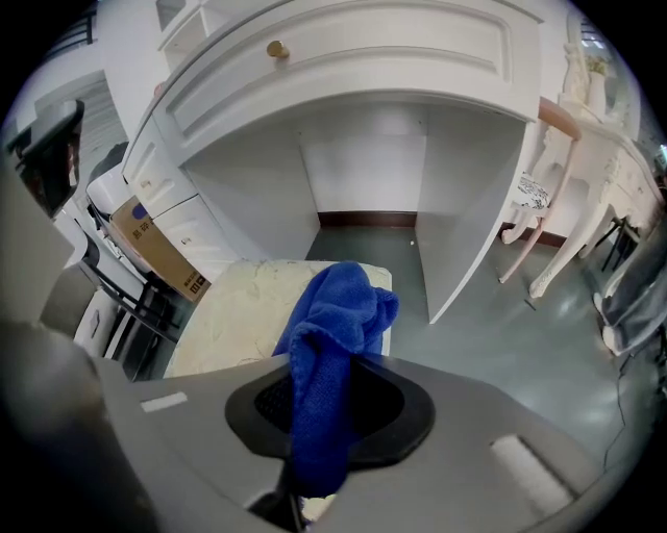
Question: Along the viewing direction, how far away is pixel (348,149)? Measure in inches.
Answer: 25.0 inches.

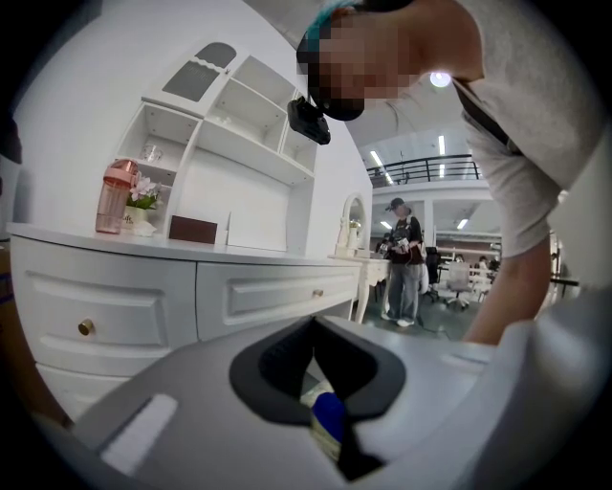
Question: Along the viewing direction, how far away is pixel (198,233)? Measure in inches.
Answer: 21.3 inches.

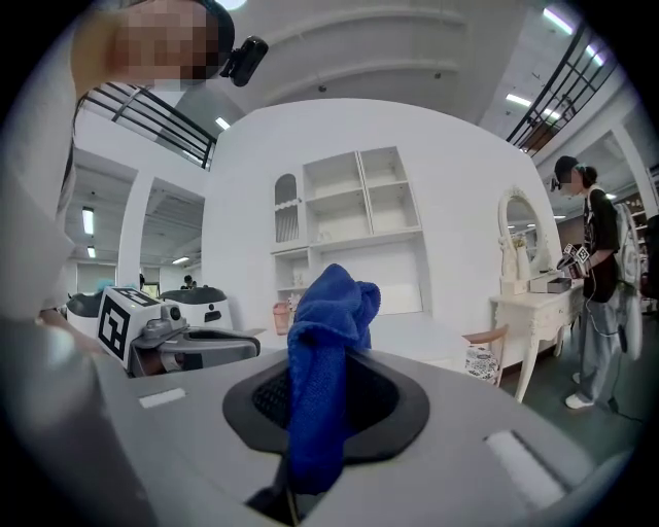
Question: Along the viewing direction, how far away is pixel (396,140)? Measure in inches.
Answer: 42.9 inches.

